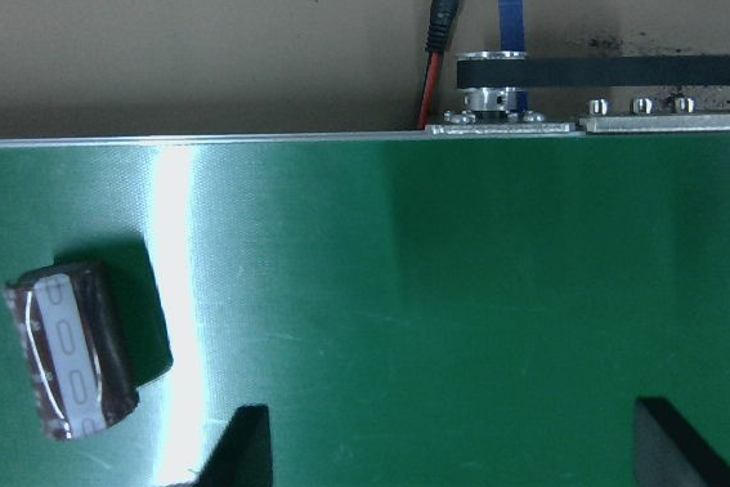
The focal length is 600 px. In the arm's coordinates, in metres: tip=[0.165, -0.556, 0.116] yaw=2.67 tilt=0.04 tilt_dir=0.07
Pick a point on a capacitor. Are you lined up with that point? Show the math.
Capacitor: at (68, 354)
Where the gripper would land: (443, 349)
Error right in the image ≈ -0.127 m
Error up in the image ≈ 0.002 m
Image right, in the arm's axes = (cos(yaw), sin(yaw)) = (cos(2.67), sin(2.67)) = (-0.891, 0.454)
Image up, in the arm's axes = (-sin(yaw), cos(yaw)) = (-0.454, -0.891)
Move = error right × image right + error up × image up = -0.127 × (-0.891, 0.454) + 0.002 × (-0.454, -0.891) = (0.112, -0.059) m
Target = tip + move = (0.165, -0.556) + (0.112, -0.059) = (0.277, -0.615) m
Distance to move = √(0.112² + (-0.059)²) = 0.127 m
Lined up (within 0.02 m)? 0.127 ≥ 0.02, so no
